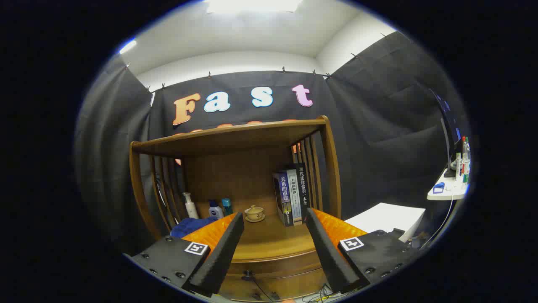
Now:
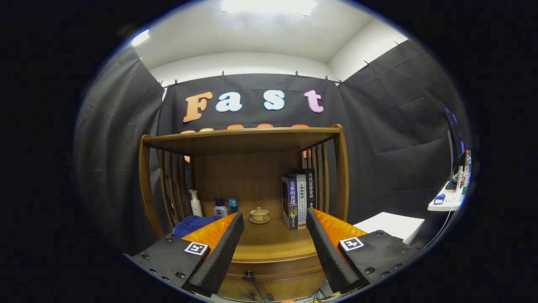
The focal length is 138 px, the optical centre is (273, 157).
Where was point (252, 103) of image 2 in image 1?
[240, 102]
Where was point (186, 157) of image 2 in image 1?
[177, 160]
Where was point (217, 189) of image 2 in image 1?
[210, 190]
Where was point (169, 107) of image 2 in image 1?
[158, 112]
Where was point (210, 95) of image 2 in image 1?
[198, 96]
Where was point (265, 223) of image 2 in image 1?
[261, 221]
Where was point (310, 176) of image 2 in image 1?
[301, 170]
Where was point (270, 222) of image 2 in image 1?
[265, 220]
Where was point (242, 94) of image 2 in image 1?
[229, 93]
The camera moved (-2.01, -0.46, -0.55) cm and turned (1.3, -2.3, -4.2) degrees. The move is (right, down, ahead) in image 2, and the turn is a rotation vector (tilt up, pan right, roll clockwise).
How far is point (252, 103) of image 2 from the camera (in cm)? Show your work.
In image 1: (240, 102)
Lens distortion: too large to triangulate
Depth: about 116.6 cm
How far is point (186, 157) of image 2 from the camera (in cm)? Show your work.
In image 1: (177, 160)
Lens distortion: too large to triangulate
Depth: about 56.9 cm
